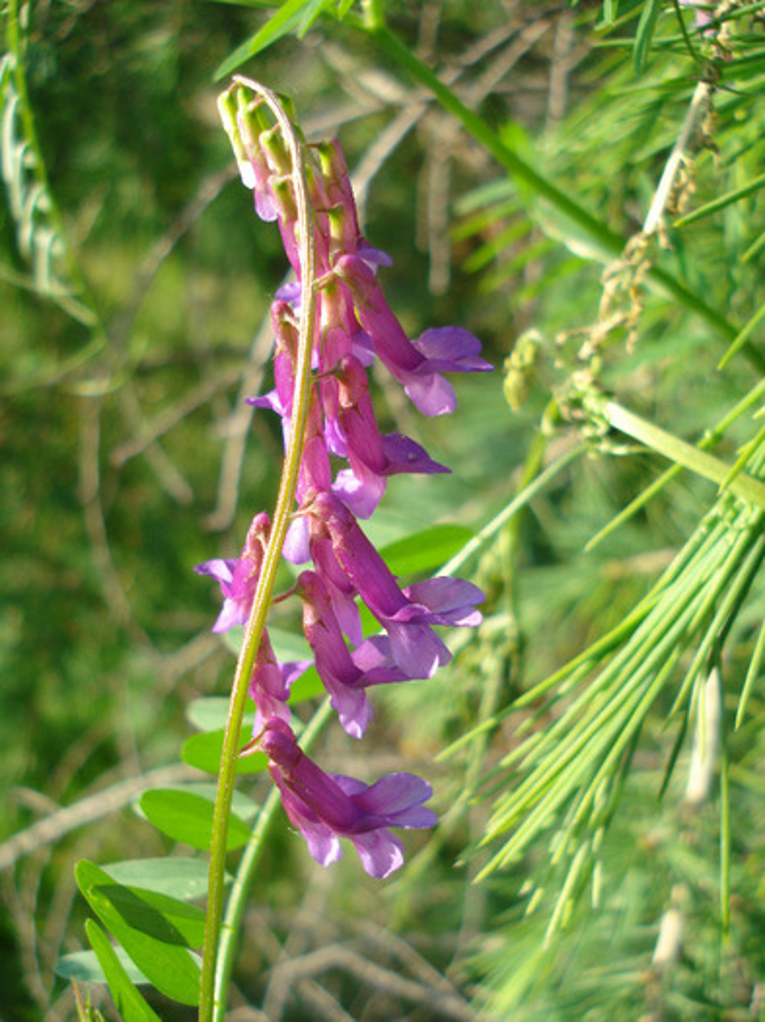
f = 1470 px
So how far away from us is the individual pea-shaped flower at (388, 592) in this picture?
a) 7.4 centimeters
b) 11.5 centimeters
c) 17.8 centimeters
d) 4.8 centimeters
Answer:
b) 11.5 centimeters
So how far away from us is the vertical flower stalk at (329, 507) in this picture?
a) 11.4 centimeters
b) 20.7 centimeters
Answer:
a) 11.4 centimeters
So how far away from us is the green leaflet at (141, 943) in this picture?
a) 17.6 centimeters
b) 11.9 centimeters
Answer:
b) 11.9 centimeters
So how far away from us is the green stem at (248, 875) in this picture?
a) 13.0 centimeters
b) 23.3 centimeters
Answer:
a) 13.0 centimeters
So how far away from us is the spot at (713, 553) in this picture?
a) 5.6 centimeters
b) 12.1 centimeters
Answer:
b) 12.1 centimeters
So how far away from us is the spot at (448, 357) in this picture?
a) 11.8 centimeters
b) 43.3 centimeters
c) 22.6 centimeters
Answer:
a) 11.8 centimeters
